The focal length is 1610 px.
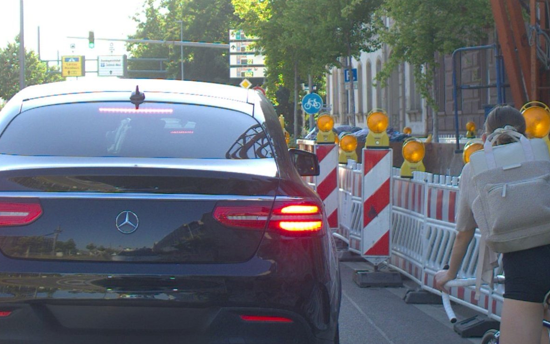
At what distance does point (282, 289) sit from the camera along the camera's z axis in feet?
23.1

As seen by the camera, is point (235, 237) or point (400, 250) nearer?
point (235, 237)

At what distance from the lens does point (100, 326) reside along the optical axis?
7.01 meters

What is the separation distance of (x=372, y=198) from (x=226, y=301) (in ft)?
35.3

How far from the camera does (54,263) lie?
23.0 ft

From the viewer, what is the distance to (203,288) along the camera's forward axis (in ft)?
23.1

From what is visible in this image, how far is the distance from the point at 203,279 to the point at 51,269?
2.17 ft

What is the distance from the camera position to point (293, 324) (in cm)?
704

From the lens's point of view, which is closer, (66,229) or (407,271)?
(66,229)

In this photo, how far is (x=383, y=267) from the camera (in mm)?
17453

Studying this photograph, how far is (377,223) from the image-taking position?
50.6ft

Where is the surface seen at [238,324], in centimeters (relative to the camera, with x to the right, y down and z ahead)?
(-16, 65, 696)

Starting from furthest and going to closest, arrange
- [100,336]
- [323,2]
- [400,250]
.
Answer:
1. [323,2]
2. [400,250]
3. [100,336]

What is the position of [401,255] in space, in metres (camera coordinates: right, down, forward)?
(1.21, 0.80, 15.47)

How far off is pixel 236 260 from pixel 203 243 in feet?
0.55

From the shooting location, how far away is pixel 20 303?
6976 millimetres

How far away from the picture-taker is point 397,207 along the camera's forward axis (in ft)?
50.5

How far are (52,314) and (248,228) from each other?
3.06ft

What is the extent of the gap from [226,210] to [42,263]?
0.85 m

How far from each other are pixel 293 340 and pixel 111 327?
0.80 m

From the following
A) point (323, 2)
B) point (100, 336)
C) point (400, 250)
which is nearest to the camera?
point (100, 336)

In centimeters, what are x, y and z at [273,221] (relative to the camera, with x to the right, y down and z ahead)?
(-1, 22, 712)

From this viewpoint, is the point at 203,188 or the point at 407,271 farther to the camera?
the point at 407,271
